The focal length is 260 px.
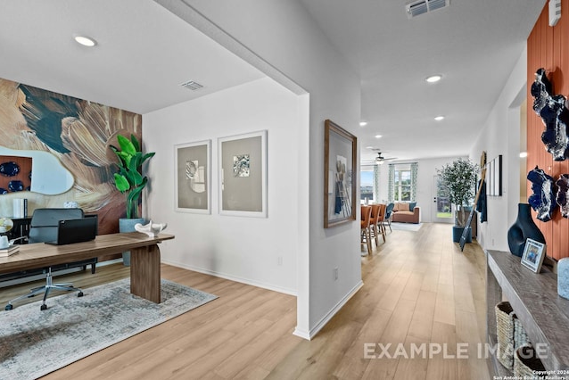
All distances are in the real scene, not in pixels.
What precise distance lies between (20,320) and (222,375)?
86.1 inches

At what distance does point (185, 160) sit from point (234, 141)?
1070mm

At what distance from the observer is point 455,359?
191 centimetres

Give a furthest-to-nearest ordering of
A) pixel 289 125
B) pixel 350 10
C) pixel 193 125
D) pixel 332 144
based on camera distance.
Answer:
pixel 193 125 → pixel 289 125 → pixel 332 144 → pixel 350 10

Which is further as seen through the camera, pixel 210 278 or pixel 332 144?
pixel 210 278

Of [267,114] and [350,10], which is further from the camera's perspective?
[267,114]

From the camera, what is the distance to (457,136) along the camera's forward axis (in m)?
6.54

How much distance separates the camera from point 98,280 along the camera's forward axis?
3631 mm

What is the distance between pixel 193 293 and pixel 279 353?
157 cm

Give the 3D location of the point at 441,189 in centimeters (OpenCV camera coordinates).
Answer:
(574, -2, 963)

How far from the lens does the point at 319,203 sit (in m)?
2.37

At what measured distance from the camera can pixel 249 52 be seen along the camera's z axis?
1.60m

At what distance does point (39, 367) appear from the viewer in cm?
183

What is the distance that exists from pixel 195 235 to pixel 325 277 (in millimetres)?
2416

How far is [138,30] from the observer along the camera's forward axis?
7.65 ft

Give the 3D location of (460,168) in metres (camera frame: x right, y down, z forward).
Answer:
(4.27, -0.53, 6.37)

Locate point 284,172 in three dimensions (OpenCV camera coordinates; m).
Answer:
(0.01, -0.22, 3.24)

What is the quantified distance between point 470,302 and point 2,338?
4.41 metres

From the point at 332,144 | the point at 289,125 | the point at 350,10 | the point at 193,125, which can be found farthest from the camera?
the point at 193,125

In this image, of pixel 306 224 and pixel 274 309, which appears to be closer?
pixel 306 224

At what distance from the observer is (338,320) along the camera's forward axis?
8.14 feet

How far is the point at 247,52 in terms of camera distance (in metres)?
1.60

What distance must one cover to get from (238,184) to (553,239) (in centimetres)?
311
